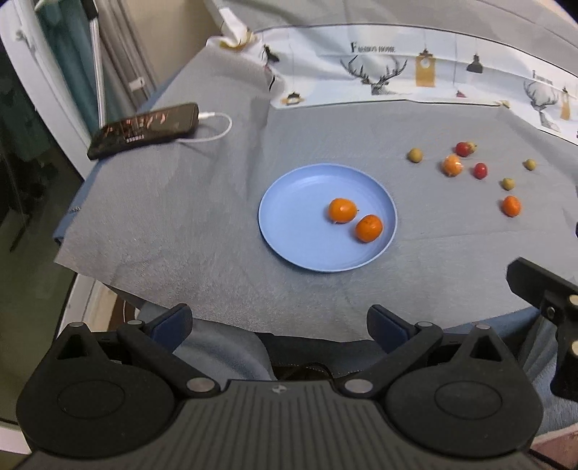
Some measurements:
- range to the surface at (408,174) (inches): 17.3
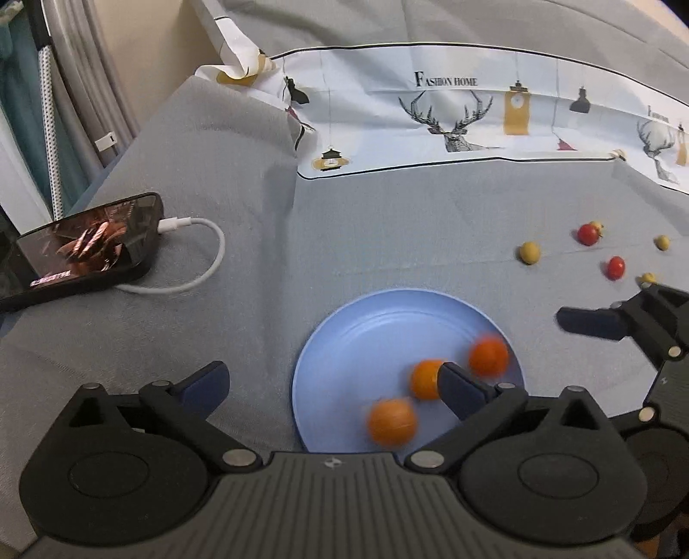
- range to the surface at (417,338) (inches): 11.4
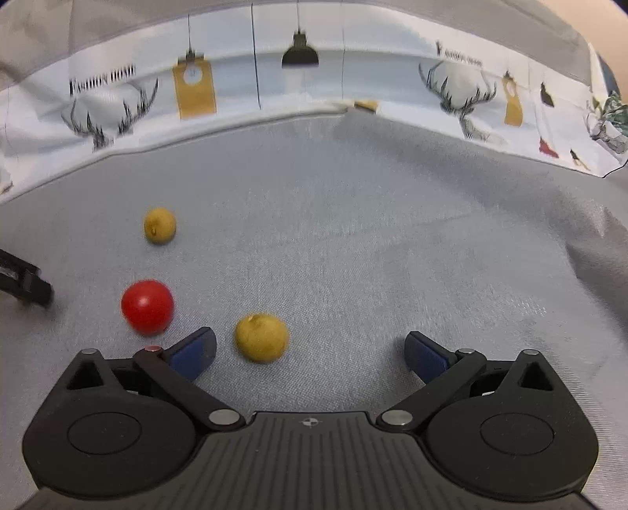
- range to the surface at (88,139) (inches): 13.9
